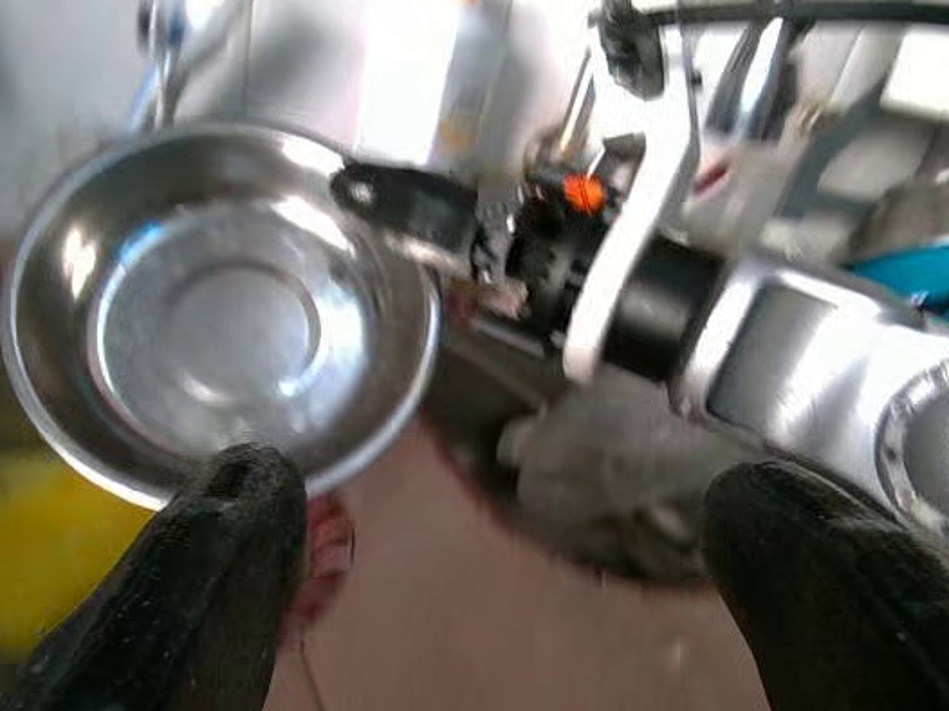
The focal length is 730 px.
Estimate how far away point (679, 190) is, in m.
0.214
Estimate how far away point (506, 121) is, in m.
0.617
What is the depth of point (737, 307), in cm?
21.1
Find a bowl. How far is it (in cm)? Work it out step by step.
Position in the image: (193, 302)
Edges: (0, 330), (435, 295)
Apparent size = √((435 - 0)² + (330 - 295)²) = 436 px
Actual size ≈ 14.4 cm
Distance from the camera = focal length × actual size / apparent size = 730 × 14.4 / 436 = 24.1 cm
